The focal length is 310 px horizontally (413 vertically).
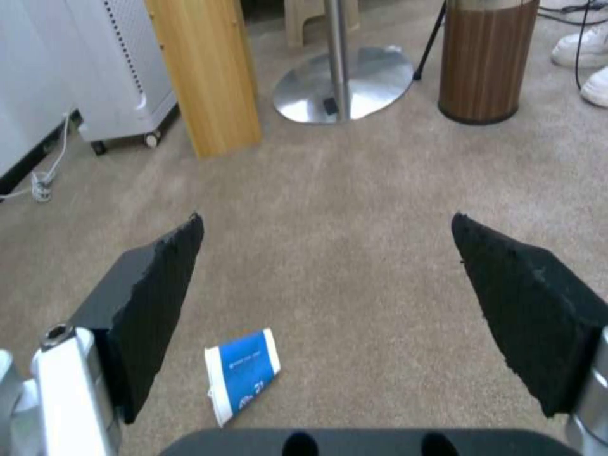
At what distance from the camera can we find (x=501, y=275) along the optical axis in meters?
0.096

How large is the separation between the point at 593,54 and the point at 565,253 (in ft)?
2.202

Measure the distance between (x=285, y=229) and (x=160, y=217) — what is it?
393 mm

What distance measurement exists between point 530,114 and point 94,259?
4.008 feet

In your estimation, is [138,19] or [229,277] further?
[138,19]

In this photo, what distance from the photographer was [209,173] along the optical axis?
97.4 cm

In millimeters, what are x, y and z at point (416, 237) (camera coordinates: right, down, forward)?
(236, 21, 643)

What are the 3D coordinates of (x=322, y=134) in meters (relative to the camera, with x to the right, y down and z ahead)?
(0.058, -0.216, 0.979)

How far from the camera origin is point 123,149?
1.219 m

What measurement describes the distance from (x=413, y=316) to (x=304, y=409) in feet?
0.735

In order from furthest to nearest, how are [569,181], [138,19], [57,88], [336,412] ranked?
1. [57,88]
2. [138,19]
3. [569,181]
4. [336,412]

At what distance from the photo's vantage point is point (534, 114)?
0.825 metres

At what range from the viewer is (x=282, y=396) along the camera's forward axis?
498mm

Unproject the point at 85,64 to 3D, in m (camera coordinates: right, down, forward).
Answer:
(-0.746, -0.406, 1.029)

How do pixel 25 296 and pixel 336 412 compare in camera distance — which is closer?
pixel 336 412

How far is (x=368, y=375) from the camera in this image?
491 millimetres

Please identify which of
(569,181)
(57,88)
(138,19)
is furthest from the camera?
(57,88)

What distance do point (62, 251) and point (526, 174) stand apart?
1.223 m

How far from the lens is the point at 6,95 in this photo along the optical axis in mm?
1184

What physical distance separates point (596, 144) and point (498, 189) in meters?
0.263

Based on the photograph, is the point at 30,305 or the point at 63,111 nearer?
the point at 30,305

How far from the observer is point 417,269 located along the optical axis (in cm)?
59.4

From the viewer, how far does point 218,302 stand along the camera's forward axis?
646 millimetres
